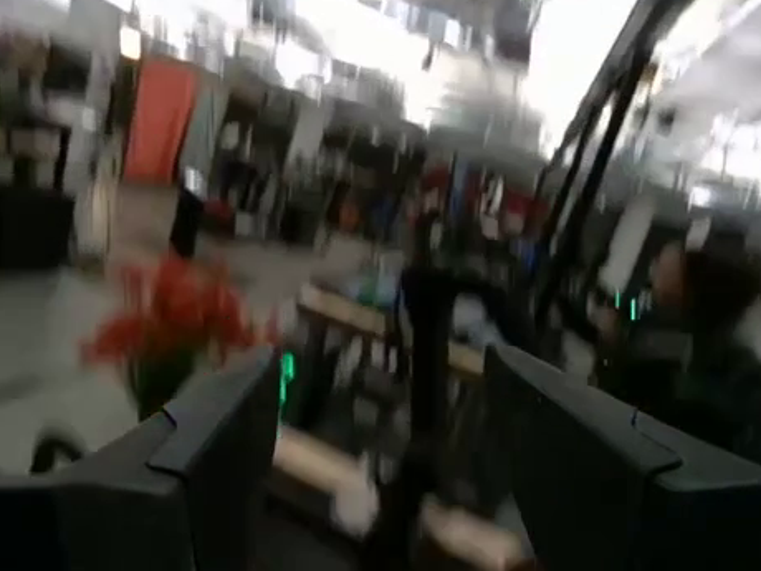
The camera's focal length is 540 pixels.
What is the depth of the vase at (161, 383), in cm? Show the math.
Actual size ~ 6.3 cm
Edges: (130, 393), (190, 374)
Apparent size = sqrt((190 - 130)**2 + (393 - 374)**2) = 63 px
Depth = focal length * actual size / apparent size = 540 * 6.3 / 63 = 54.0 cm
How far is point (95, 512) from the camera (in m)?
0.042
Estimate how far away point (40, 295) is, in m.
3.272
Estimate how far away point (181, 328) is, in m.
0.529
